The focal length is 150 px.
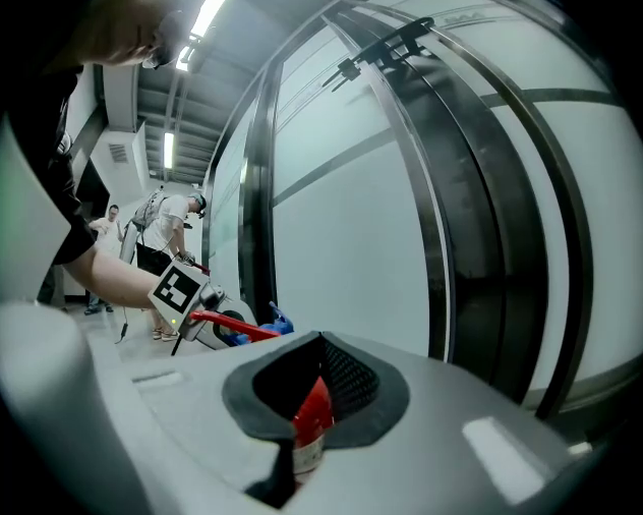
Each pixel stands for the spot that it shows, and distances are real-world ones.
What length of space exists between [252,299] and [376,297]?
577mm

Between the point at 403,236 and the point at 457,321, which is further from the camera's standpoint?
the point at 403,236

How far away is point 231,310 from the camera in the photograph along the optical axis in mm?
239

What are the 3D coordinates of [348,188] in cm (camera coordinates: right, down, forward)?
(7.7, -19.6, 41.1)

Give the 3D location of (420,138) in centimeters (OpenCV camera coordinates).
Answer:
(22.2, -26.5, 25.6)

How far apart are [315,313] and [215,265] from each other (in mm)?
1778

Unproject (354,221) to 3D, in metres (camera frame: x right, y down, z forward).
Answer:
(0.088, -0.096, 0.397)

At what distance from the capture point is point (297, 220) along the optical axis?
0.557m

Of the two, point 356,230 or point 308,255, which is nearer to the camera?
point 356,230

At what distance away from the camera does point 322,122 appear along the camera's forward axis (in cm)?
48.9

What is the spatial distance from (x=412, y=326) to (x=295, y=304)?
39.8cm

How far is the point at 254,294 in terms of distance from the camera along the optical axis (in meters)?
0.693

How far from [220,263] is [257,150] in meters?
1.233

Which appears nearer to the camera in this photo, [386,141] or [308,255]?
[386,141]

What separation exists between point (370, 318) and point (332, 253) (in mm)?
205

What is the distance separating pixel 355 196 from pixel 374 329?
34.9 cm

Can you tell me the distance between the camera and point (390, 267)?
333 mm

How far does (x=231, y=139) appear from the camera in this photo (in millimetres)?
1651

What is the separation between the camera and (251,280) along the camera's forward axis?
694 millimetres

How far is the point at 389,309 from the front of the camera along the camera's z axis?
1.083ft

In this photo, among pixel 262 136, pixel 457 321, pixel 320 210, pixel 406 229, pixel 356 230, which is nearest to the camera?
pixel 457 321

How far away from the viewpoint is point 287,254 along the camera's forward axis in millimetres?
594

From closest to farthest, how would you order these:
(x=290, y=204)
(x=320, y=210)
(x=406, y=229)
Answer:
(x=406, y=229)
(x=320, y=210)
(x=290, y=204)
